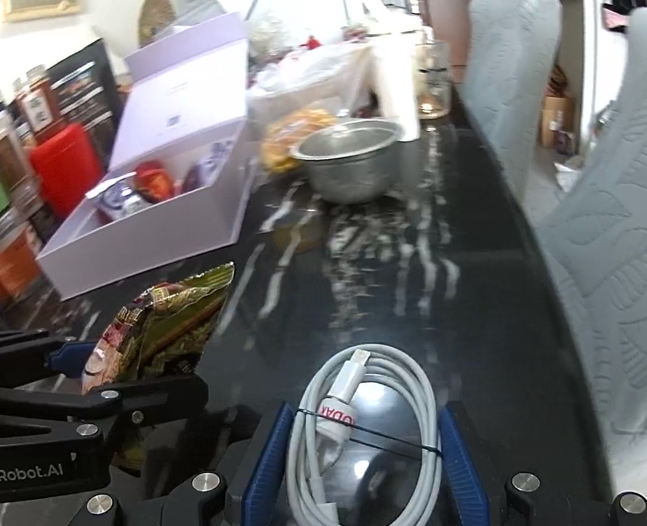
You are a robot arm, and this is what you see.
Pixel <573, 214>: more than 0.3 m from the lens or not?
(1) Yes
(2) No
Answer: (1) Yes
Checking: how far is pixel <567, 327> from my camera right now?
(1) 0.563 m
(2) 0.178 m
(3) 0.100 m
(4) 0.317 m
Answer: (2) 0.178 m
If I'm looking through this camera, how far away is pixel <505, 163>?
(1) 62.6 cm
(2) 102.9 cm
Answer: (1) 62.6 cm
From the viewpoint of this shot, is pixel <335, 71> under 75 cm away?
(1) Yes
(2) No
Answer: (1) Yes
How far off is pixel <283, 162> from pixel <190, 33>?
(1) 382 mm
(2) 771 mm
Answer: (1) 382 mm
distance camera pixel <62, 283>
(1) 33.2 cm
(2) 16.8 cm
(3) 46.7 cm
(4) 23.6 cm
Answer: (1) 33.2 cm
